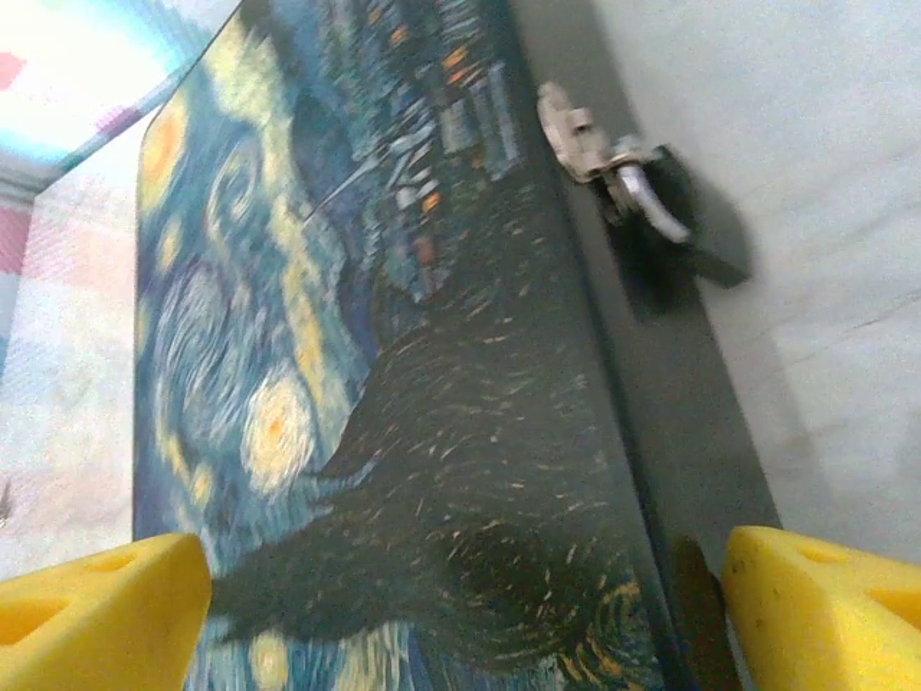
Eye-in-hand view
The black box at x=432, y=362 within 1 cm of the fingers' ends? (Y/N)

N

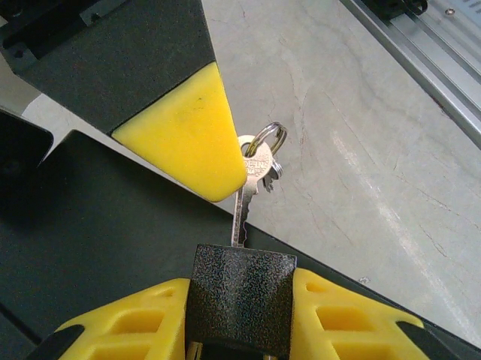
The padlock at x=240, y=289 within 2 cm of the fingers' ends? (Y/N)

Y

